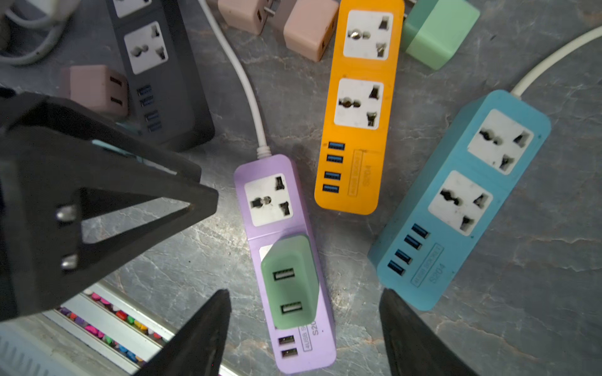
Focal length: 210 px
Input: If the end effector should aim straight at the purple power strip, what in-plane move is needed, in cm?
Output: right by 1.0cm, down by 9.1cm
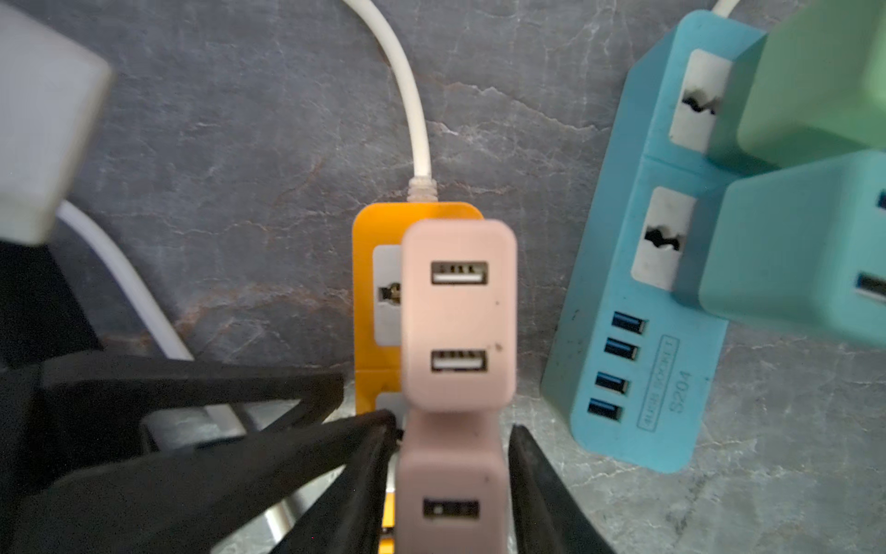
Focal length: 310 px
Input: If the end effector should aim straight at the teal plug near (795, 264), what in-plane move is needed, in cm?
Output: right by 8.7cm, up by 5.3cm
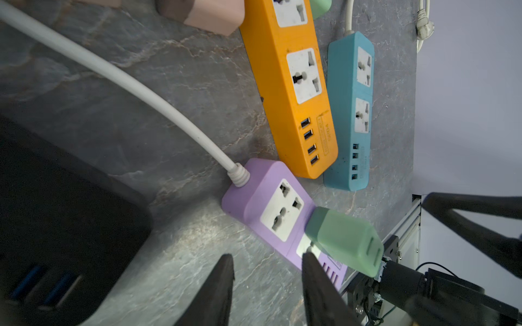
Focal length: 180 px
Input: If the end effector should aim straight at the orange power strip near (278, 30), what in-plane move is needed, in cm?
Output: right by 1.1cm, up by 10.5cm
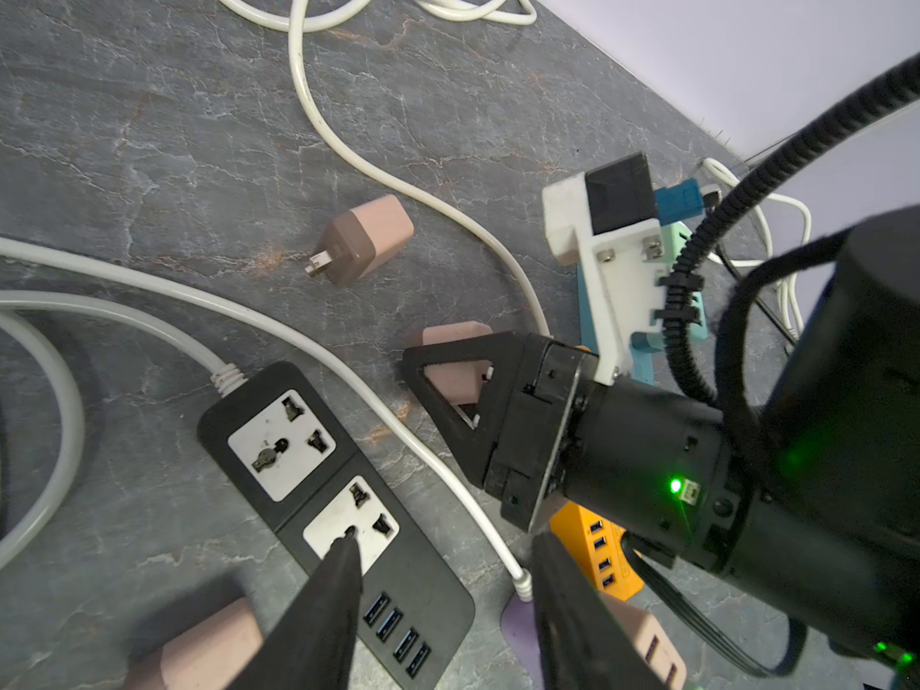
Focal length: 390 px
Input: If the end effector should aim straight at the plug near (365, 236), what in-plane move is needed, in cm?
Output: left by 3.7cm, up by 4.1cm
